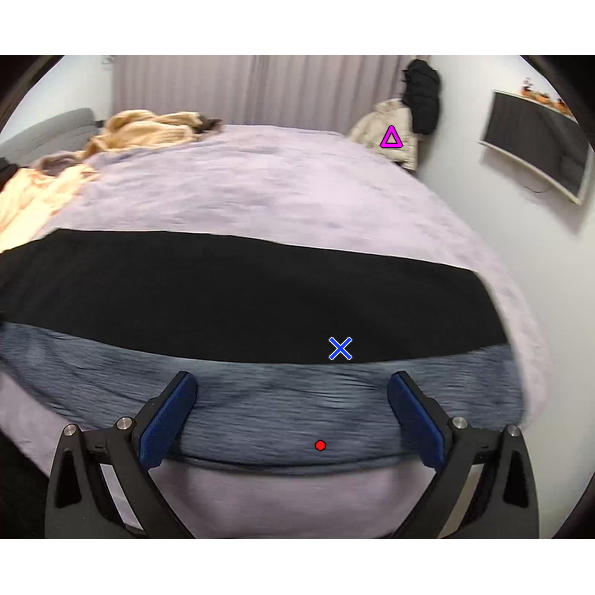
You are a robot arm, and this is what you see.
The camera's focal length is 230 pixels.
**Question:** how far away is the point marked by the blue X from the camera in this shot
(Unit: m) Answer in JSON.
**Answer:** {"answer_m": 0.125}

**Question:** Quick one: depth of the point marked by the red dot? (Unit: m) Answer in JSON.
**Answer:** {"answer_m": 0.091}

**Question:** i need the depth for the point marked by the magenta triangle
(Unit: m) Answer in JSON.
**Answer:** {"answer_m": 1.263}

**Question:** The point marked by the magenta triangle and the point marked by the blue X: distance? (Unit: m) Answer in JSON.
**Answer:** {"answer_m": 1.917}

